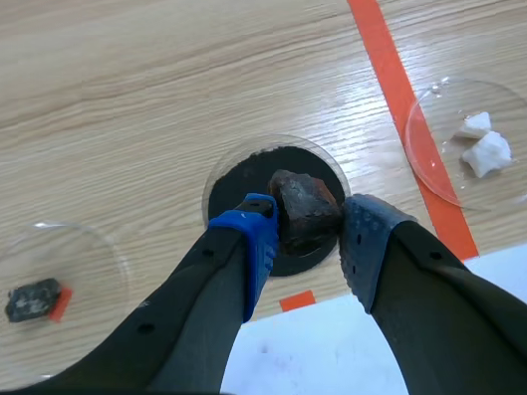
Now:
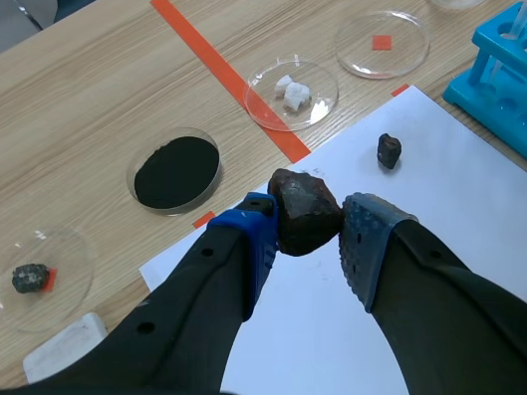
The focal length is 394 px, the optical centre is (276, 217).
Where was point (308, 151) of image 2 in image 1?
[475, 251]
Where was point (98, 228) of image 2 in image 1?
[142, 248]
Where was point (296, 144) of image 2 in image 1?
[461, 232]
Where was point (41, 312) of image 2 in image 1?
[39, 349]
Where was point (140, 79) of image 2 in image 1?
[257, 14]
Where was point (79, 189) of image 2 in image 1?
[127, 171]
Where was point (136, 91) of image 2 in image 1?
[247, 33]
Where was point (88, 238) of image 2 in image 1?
[125, 259]
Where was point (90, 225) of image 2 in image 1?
[132, 238]
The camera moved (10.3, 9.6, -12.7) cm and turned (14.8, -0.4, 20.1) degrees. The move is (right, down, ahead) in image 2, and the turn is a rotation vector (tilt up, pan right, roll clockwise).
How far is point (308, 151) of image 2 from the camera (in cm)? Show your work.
Match in image 1: (475, 251)
Lens distortion: small
Corrected for the turn = (475, 251) rotated by (-14.8, 0.4, -20.1) degrees = (503, 280)
Disparity in x = 503 - 308 = 195 px
Pixels from centre = 503 - 276 = 227 px
Depth = (focal length × move right - pixels from centre × move ahead) / disparity = (394 × 10.3 - 227 × (-12.7)) / 195 = (4058.2 - (-2882.9)) / 195 = 6941.1 / 195 = 35.6 cm
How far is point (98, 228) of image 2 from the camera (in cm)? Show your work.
Match in image 1: (142, 248)
Lens distortion: small
Corrected for the turn = (142, 248) rotated by (-14.8, 0.4, -20.1) degrees = (174, 401)
Disparity in y = 401 - 228 = 173 px
Pixels from centre = 401 - 217 = 184 px
Depth = (focal length × move down - pixels from centre × move ahead) / disparity = (394 × 9.6 - 184 × (-12.7)) / 173 = (3782.4 - (-2336.8)) / 173 = 6119.2 / 173 = 35.4 cm
